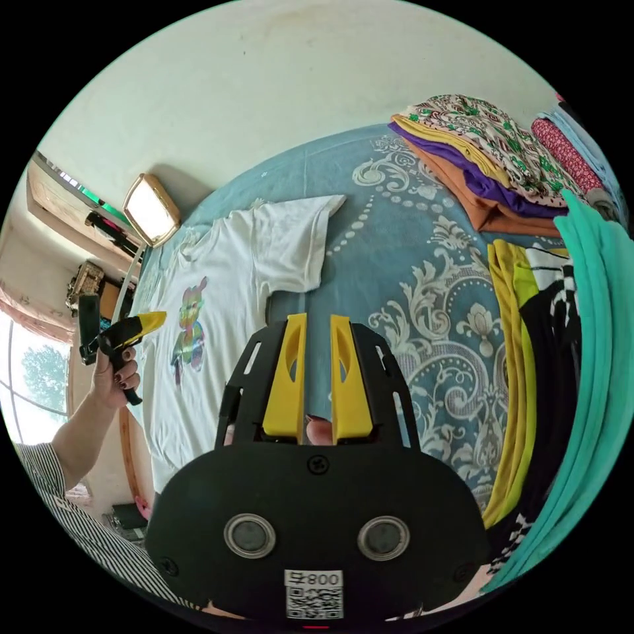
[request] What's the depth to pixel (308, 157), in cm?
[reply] Seen from the camera, pixel (308, 157) lies at a depth of 44.0 cm.
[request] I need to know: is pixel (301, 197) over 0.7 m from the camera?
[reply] no
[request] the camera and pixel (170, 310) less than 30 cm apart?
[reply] no
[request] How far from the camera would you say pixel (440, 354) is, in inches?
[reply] Pixel (440, 354) sits 7.6 in from the camera.
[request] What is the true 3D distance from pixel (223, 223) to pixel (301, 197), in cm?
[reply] As the crow flies, pixel (223, 223) to pixel (301, 197) is 26.4 cm.
